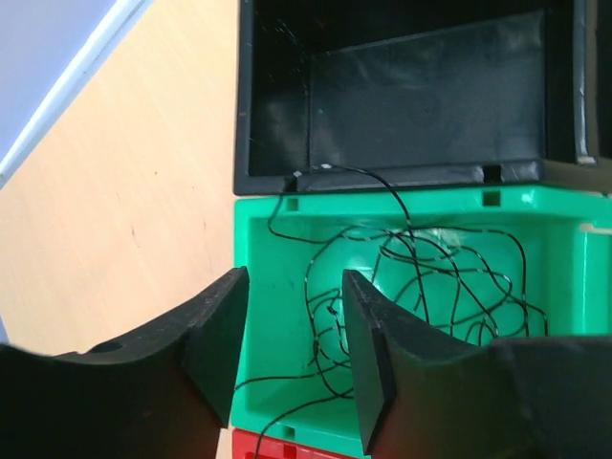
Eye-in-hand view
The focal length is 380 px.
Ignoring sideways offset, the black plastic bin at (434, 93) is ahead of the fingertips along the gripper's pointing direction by 13.1 cm.
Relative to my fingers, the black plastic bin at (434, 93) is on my right.
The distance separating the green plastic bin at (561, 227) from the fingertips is 13.1 cm.
